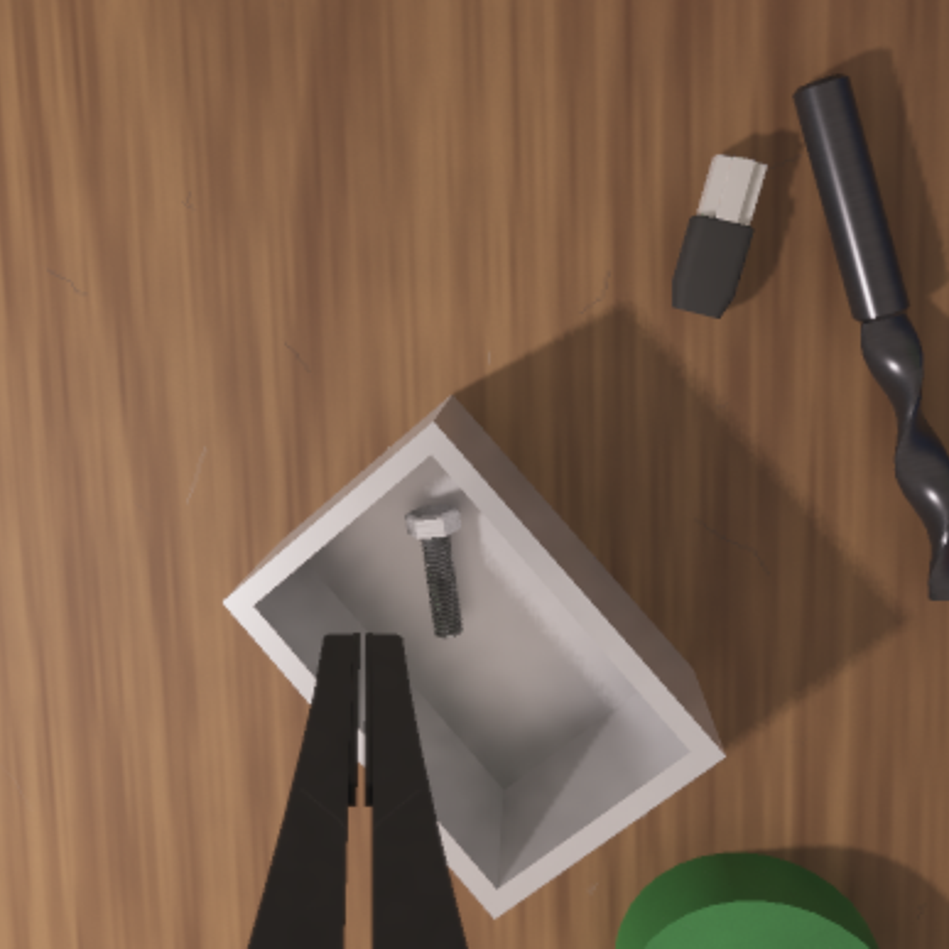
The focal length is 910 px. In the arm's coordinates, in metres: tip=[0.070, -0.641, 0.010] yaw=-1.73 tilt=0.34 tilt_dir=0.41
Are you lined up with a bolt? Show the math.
Bolt: at (440, 562)
Where the gripper would land: (437, 485)
Offset right in the picture ≈ 0.002 m
Offset up in the picture ≈ -0.018 m
Picture right, in the arm's axes = (cos(yaw), sin(yaw)) = (cos(-1.73), sin(-1.73)) = (-0.159, -0.987)
Picture up, in the arm's axes = (-sin(yaw), cos(yaw)) = (0.987, -0.159)
Move = offset right × picture right + offset up × picture up = 0.002 × (-0.159, -0.987) + (-0.018) × (0.987, -0.159) = (-0.018, 0.001) m
Target = tip + move = (0.070, -0.641) + (-0.018, 0.001) = (0.052, -0.640) m
Length of the move = √((-0.018)² + 0.001²) = 0.018 m
Lined up (within 0.02 m)? 0.018 < 0.02, so yes
